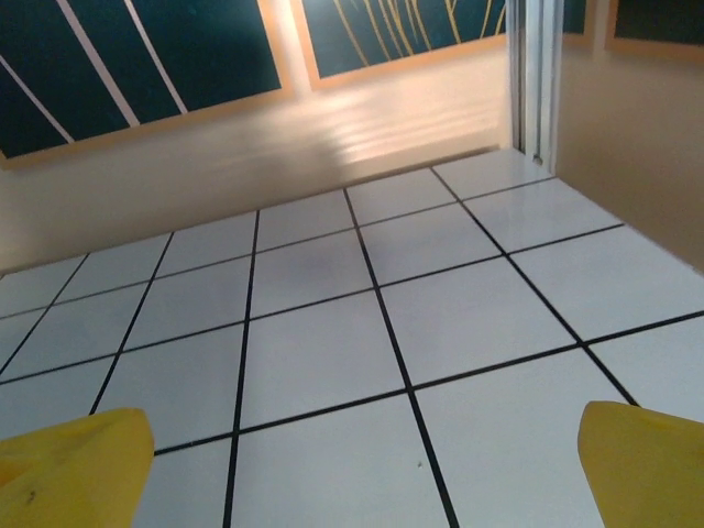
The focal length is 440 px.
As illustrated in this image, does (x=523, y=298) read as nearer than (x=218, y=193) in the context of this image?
Yes

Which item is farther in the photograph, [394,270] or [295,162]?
[295,162]

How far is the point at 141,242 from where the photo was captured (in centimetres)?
48.5

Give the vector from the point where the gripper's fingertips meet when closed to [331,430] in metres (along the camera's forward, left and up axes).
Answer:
(0.137, 0.013, -0.052)

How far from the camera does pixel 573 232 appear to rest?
33.2 cm

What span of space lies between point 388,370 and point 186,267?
0.246 metres

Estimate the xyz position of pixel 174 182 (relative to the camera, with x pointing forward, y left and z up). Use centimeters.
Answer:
(50.1, 20.5, 10.0)

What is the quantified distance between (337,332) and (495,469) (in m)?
0.132

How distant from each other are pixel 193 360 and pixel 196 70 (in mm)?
312

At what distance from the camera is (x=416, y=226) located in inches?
15.33

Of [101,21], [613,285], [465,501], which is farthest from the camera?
[101,21]

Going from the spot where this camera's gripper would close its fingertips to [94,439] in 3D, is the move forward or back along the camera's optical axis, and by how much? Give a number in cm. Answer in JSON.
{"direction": "back", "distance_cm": 1.7}

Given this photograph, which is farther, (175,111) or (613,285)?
(175,111)

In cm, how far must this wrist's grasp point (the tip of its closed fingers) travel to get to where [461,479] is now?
12.7

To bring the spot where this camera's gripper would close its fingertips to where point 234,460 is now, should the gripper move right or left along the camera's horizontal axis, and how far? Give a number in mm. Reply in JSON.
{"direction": "left", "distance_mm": 64}

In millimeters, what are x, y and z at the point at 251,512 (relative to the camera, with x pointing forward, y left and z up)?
(201, 47, -114)

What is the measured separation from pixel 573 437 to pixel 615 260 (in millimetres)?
149

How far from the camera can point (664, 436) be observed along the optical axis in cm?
7.2

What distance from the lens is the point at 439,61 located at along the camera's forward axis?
476mm

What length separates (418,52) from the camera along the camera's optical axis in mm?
468

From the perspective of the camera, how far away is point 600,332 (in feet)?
0.809

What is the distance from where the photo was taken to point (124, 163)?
484 mm

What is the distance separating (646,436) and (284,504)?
173 millimetres

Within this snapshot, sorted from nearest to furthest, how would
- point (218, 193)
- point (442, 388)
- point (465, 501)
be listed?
point (465, 501)
point (442, 388)
point (218, 193)

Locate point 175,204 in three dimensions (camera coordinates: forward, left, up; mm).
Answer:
(514, 209, 77)

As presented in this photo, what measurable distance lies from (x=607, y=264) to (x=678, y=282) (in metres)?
0.041

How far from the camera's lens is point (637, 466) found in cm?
7.4
